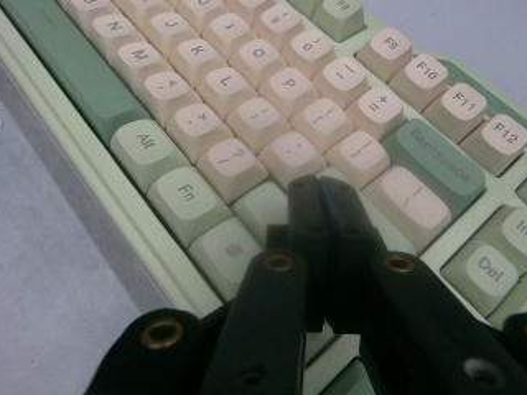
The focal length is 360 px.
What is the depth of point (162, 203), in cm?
10.7
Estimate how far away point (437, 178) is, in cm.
12.1
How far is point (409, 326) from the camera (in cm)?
5.6
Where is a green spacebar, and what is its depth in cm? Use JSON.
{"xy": [109, 107], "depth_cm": 12.0}
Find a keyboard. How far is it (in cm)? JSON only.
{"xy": [205, 99], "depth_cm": 13.2}
